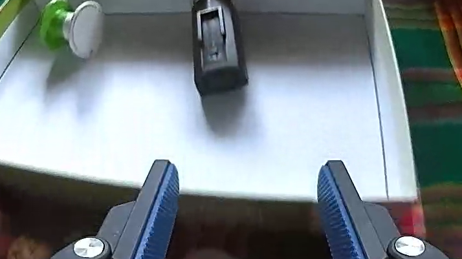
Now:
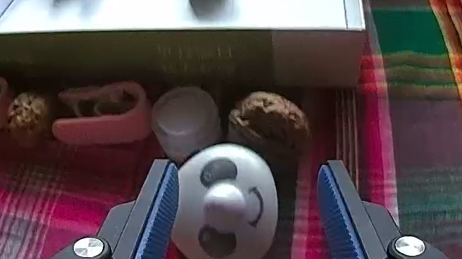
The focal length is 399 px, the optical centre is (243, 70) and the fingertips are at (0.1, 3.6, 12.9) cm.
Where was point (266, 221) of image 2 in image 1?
out of view
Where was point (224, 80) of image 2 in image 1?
[249, 228]
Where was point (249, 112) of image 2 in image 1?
out of view
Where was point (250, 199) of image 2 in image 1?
out of view
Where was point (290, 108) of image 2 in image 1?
out of view
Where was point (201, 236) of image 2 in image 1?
out of view
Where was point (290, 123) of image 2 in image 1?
out of view
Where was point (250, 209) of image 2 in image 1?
out of view
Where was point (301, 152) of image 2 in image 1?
out of view
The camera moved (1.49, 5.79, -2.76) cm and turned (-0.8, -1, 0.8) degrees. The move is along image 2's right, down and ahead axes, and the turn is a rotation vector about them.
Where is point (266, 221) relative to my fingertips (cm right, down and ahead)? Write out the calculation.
Same point in image 1: out of view, so can't triangulate
Estimated depth ≈ 12.2 cm
Right of the camera ≈ 0.7 cm
Down from the camera ≈ 4.9 cm
Offset = (right, down, depth) - fingertips = (0.7, 4.9, 12.2) - (0.1, 3.6, 12.9) = (0.6, 1.3, -0.7) cm
If I closed now, would that point be between the fingertips? yes
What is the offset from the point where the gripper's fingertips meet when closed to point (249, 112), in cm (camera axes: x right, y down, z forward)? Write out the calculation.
Same point in image 1: out of view, so can't triangulate
Estimated depth ≈ 14.3 cm
Right of the camera = (x - centre x) × depth / focal length = (249 - 243) × 14.3 / 399 = 0.2 cm
Down from the camera = (y - centre y) × depth / focal length = (112 - 70) × 14.3 / 399 = 1.5 cm
Offset = (right, down, depth) - fingertips = (0.2, 1.5, 14.3) - (0.1, 3.6, 12.9) = (0.1, -2.1, 1.4) cm
If I closed now, would that point be between the fingertips? no
